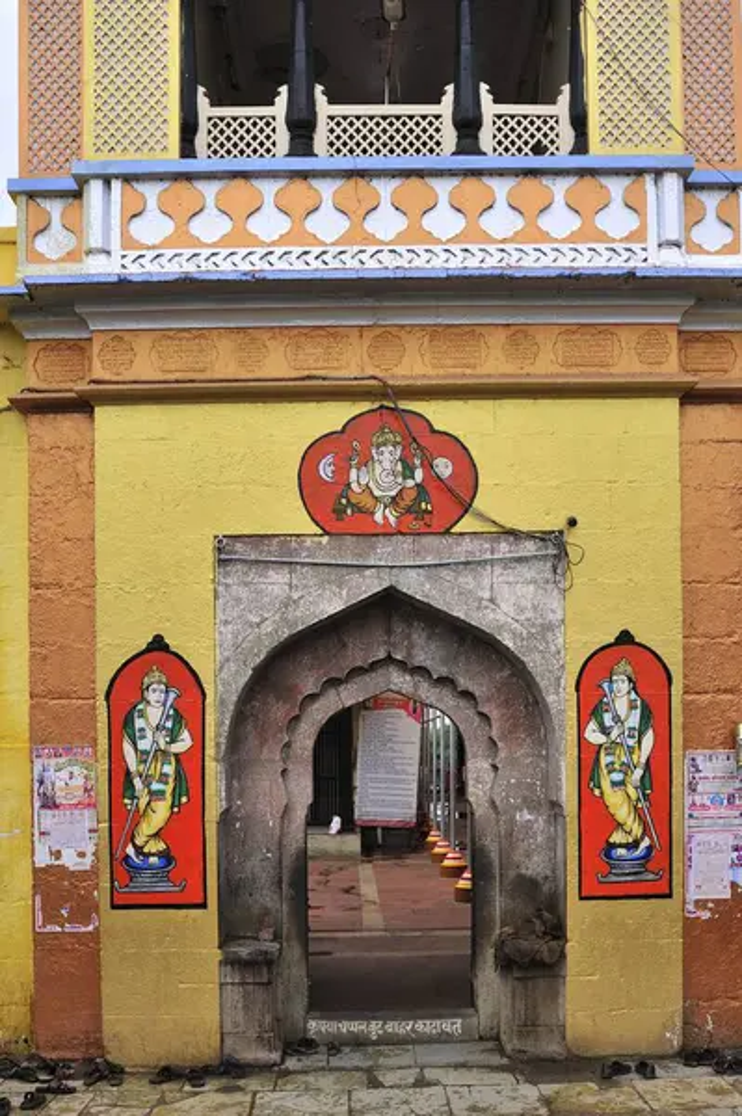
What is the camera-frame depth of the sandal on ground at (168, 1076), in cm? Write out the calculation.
Edge pixels: (150, 1079), (182, 1073)
Actual size parallel to the image plane ≈ 17.6 cm
Size in the image = sqrt((182 - 150)^2 + (1079 - 1073)^2) = 33 px
Focal length ≈ 1250 px
Depth = focal length * actual size / size in the image = 1250 * 17.6 / 33 = 666.7 cm
